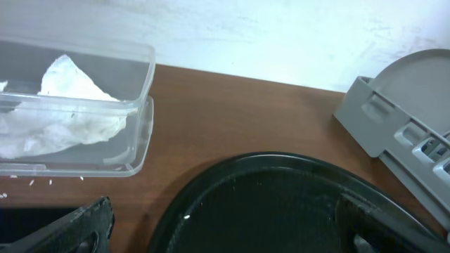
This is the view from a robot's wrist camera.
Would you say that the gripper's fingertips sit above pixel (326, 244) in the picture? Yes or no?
yes
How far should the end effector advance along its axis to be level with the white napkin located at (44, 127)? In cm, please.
15.0 centimeters
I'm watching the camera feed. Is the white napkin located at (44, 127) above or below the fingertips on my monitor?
above
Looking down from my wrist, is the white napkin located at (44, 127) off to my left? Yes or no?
yes
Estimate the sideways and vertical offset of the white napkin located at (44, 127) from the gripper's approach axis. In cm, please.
19.7 centimeters left, then 3.7 centimeters down
